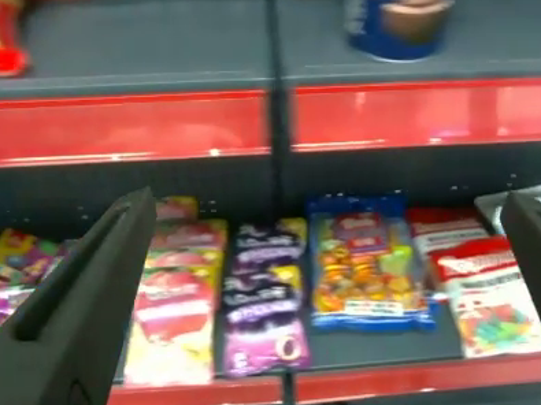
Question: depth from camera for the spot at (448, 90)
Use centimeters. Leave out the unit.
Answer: 27.7

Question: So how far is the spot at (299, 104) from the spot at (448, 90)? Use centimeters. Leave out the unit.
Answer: 9.3

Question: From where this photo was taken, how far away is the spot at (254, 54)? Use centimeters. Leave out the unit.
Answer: 31.1

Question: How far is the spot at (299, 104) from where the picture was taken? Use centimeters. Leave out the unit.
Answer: 28.0

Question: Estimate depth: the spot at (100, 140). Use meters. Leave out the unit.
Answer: 0.284

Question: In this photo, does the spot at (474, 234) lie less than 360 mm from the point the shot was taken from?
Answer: no

